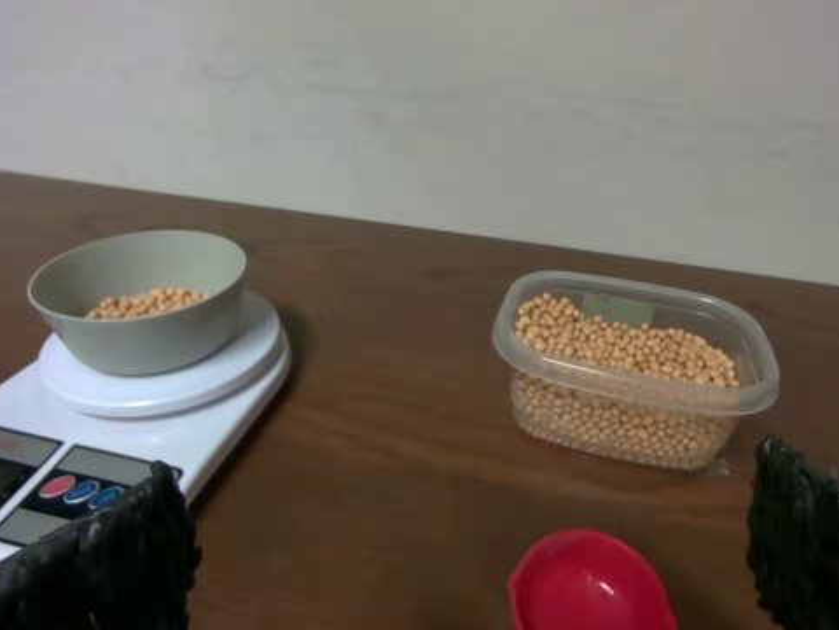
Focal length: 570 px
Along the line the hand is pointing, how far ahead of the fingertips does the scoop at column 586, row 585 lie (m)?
0.109 meters
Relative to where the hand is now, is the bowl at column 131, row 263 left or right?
left
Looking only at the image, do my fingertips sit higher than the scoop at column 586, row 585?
yes
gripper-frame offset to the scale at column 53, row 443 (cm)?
left: 21.6 centimeters, down: 11.7 centimeters, forward: 17.1 centimeters
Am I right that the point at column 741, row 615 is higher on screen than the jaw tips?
no
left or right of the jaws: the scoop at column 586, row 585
right
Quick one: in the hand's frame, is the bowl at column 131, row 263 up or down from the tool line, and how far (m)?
down: 0.057 meters
